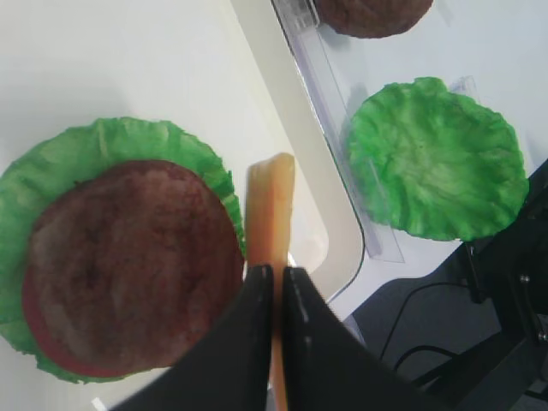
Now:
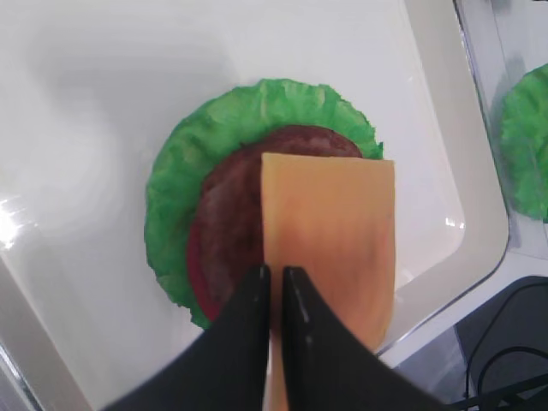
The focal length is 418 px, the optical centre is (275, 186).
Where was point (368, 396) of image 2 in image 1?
on the gripper
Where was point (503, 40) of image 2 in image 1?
[346, 72]
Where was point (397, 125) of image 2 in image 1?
[254, 153]
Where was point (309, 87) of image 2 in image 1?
[150, 124]
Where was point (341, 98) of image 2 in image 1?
[185, 133]
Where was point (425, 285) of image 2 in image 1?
hidden
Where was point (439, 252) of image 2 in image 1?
[307, 266]
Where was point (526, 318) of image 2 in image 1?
[423, 318]
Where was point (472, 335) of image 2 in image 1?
[377, 341]
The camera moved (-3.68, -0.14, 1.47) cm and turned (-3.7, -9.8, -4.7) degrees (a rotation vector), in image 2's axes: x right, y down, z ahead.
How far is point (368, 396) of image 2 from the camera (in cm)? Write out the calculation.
Same point in image 1: it moves with the camera, so can't triangulate
Depth by eye ≈ 6.0 cm
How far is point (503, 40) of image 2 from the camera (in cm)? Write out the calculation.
Same point in image 1: (346, 72)
Lens distortion: small
Without the rotation = (346, 72) rotated by (3.7, 9.8, 4.7) degrees = (436, 46)
Disparity in x = 436 − 503 = -67 px
Pixels from centre = 436 − 275 = 161 px
Depth = (focal length × move right − pixels from centre × move ahead) / disparity = (418 × (-3.68) − 161 × 1.47) / (-67) = (-1538.24 − 236.67) / (-67) = -1774.91 / (-67) = 26.5 cm
